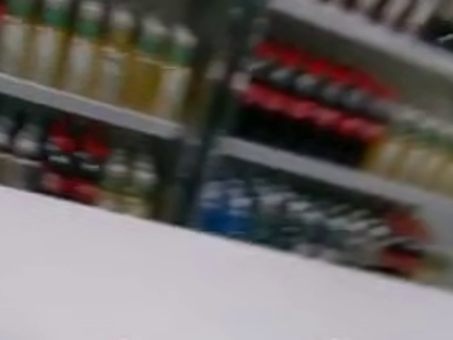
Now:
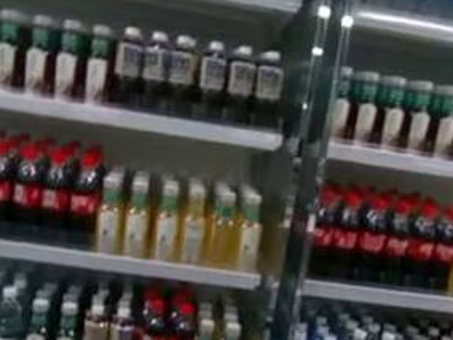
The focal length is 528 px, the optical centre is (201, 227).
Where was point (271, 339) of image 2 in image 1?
[183, 194]
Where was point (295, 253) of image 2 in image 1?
[221, 107]
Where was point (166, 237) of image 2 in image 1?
[80, 66]
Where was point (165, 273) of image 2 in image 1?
[75, 108]
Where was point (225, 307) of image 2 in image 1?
[138, 154]
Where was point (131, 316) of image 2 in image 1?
[35, 151]
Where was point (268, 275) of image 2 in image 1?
[190, 127]
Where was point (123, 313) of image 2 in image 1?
[25, 146]
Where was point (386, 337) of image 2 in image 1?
[296, 206]
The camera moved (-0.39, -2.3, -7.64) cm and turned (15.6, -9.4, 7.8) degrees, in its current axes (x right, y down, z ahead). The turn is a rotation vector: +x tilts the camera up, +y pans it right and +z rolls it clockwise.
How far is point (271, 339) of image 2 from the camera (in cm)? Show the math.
In image 1: (183, 194)
Lens distortion: small
Corrected for the turn = (183, 194) rotated by (-15.6, 9.4, -7.8) degrees = (276, 336)
Disparity in x = 276 - 271 = 5 px, too small to triangulate
Depth by eye ≈ 131.0 cm
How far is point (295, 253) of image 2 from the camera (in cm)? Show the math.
In image 1: (221, 107)
Lens distortion: small
Corrected for the turn = (221, 107) rotated by (-15.6, 9.4, -7.8) degrees = (301, 244)
Disparity in y = 244 - 253 = -9 px, too small to triangulate
Depth by eye ≈ 127.5 cm
